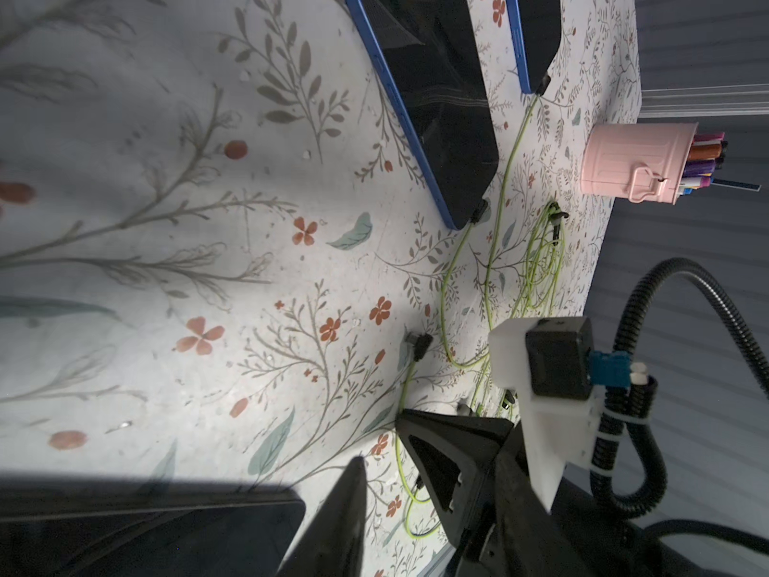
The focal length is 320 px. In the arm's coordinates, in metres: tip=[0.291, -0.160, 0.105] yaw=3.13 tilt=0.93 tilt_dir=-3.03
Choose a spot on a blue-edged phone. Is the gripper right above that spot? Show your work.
Blue-edged phone: at (418, 34)
Going straight down, the gripper lands at: (270, 363)
Error right in the image ≈ 0.090 m
Error up in the image ≈ 0.132 m
Image right, in the arm's axes = (cos(yaw), sin(yaw)) = (cos(3.13), sin(3.13)) = (-1.000, 0.012)
Image up, in the arm's axes = (-sin(yaw), cos(yaw)) = (-0.012, -1.000)
Move = error right × image right + error up × image up = 0.090 × (-1.000, 0.012) + 0.132 × (-0.012, -1.000) = (-0.092, -0.131) m
New position = tip + move = (0.291, -0.160) + (-0.092, -0.131) = (0.199, -0.291) m
Distance to move = √((-0.092)² + (-0.131)²) = 0.160 m
Lined up (within 0.02 m)? 0.160 ≥ 0.02, so no
